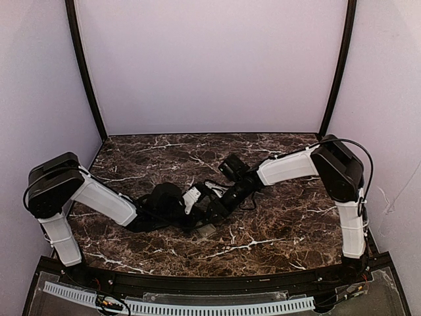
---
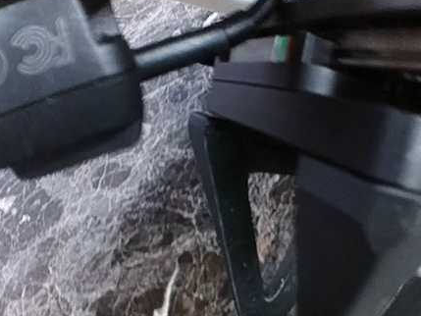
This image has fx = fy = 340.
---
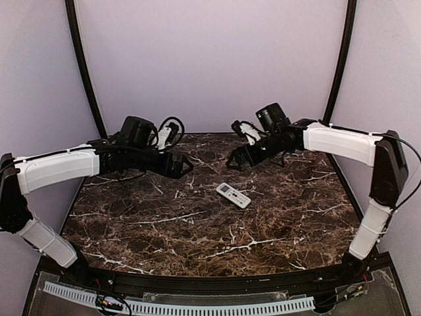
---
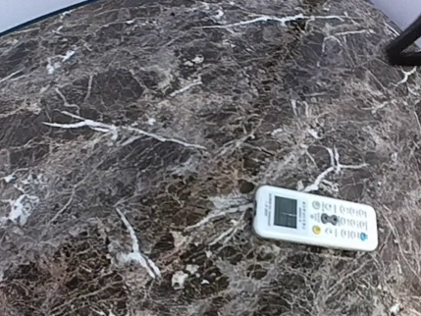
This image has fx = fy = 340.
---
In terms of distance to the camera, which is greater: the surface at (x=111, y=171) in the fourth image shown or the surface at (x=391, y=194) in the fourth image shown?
surface at (x=391, y=194) in the fourth image shown

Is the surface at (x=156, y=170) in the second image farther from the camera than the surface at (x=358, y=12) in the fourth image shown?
Nope

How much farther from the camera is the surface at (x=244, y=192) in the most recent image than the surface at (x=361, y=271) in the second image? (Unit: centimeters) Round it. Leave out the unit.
29

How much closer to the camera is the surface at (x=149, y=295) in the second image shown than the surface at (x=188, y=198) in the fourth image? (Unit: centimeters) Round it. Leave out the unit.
19

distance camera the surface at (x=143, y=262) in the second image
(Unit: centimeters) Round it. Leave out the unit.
13

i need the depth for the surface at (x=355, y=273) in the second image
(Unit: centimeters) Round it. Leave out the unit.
4

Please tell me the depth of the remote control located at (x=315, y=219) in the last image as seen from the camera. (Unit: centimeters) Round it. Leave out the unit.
30

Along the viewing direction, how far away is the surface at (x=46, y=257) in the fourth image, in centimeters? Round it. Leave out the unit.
26

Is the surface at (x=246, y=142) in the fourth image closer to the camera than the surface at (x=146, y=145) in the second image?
Nope

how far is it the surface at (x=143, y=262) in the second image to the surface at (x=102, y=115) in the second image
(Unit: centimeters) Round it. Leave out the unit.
10

